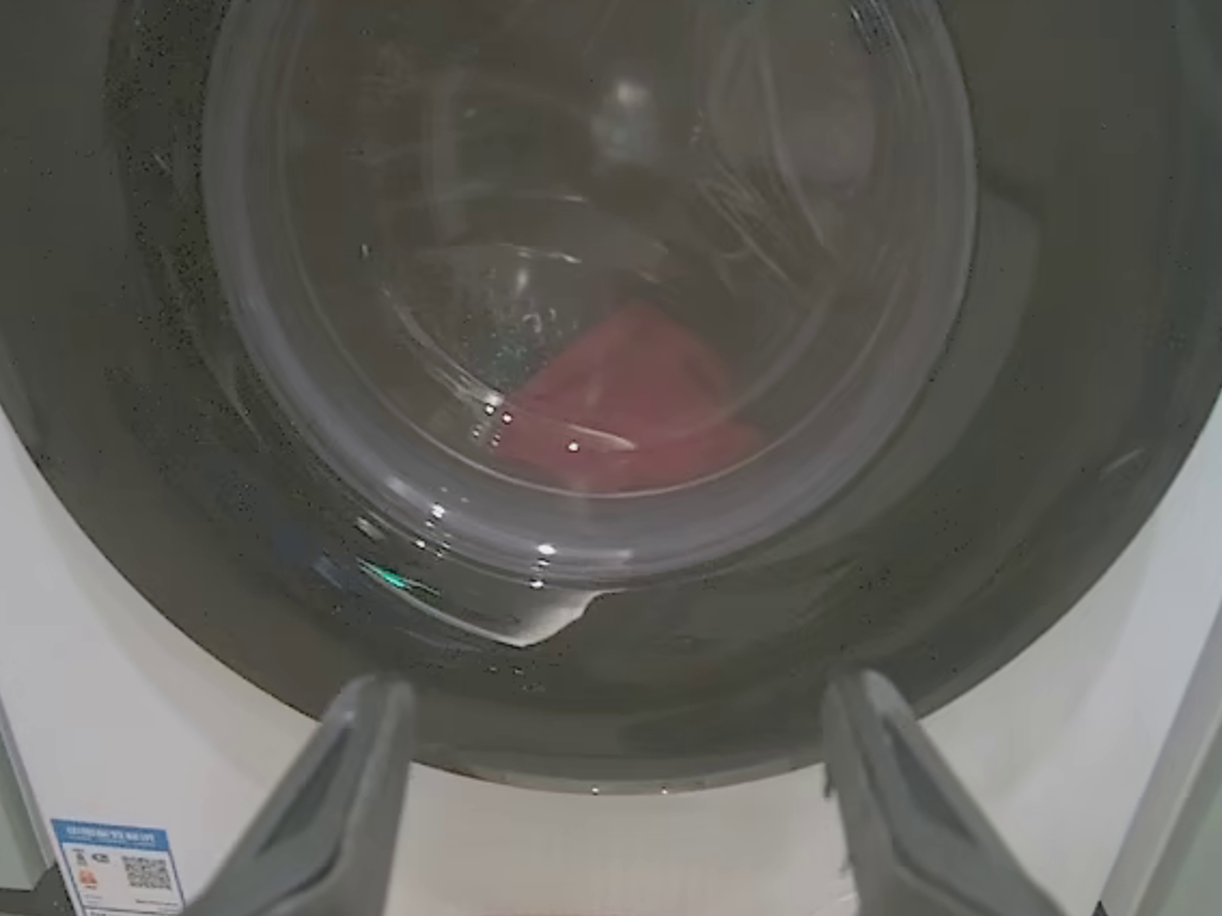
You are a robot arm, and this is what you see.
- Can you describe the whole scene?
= A white front-loading laundry machine fills most of the view, and its round, dark-rimmed door appears closed. A piece of red fabric lies at the bottom of the drum, seen through shiny, reflective glass. Two gray gripper fingers reach in from the bottom edge, and a blue and white label with a QR code is at the lower left.
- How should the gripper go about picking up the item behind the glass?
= Open the door first, then reach in and gently pinch a raised fold of the fabric.
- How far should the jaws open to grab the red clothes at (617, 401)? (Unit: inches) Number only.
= 4.1
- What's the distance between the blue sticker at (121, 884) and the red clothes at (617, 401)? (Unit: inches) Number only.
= 16.6
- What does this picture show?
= It shows a close view of the front of a washing machine or dryer, with a red cloth item visible through its round glass door and two gray gripper fingers in front.
